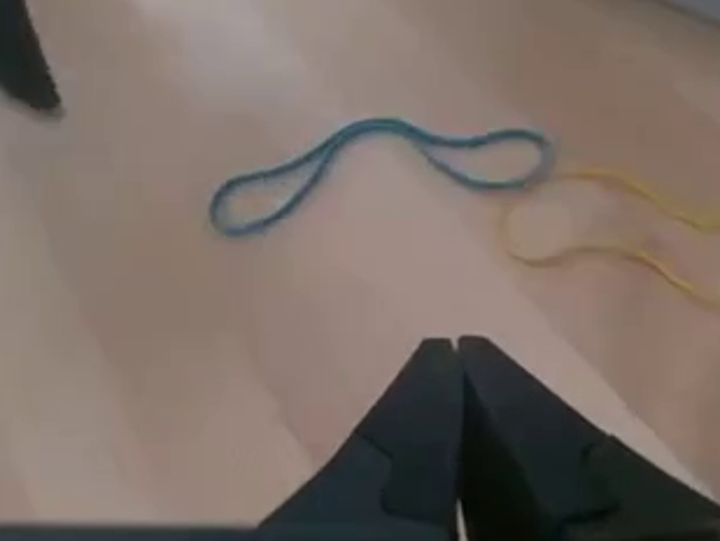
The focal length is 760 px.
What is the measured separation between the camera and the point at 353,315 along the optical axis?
0.27 m

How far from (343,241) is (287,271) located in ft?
0.08

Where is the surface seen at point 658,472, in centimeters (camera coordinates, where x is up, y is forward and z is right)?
(-1.8, 6.8, 2.7)

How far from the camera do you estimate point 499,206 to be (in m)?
0.28

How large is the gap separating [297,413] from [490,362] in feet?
0.57

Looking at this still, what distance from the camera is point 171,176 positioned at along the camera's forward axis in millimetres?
333

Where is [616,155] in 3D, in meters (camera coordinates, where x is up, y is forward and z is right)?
(0.042, 0.276, 0.094)

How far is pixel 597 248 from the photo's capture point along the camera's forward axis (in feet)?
0.85

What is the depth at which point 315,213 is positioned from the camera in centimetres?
30.1

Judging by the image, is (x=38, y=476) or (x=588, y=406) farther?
(x=38, y=476)

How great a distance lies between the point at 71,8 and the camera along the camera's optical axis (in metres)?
0.42

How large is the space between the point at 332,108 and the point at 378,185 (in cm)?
5.0

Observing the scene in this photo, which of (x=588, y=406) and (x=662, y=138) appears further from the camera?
(x=662, y=138)

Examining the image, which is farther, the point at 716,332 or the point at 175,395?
the point at 175,395

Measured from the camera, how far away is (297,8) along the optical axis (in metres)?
0.36

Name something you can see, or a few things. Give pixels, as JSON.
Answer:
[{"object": "teal band", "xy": [378, 127]}]

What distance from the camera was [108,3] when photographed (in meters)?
0.41

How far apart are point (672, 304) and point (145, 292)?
0.647 feet
